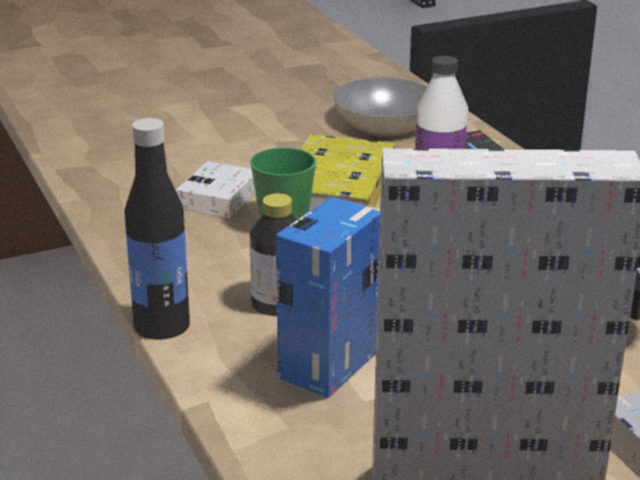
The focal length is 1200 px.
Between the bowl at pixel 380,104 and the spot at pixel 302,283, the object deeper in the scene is the bowl at pixel 380,104.
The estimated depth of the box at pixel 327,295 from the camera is 1.11m.
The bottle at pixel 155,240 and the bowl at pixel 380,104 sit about 0.67m from each other.
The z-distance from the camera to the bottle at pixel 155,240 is 1.20m.
